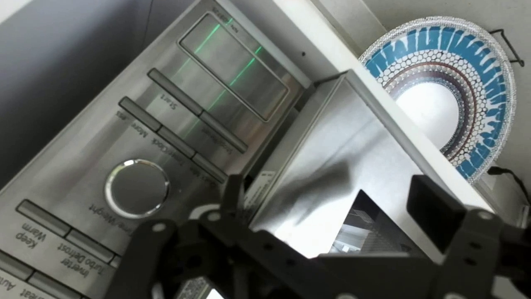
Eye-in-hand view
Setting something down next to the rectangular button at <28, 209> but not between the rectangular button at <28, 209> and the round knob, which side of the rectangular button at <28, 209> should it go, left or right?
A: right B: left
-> B
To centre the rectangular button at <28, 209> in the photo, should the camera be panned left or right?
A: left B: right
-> A
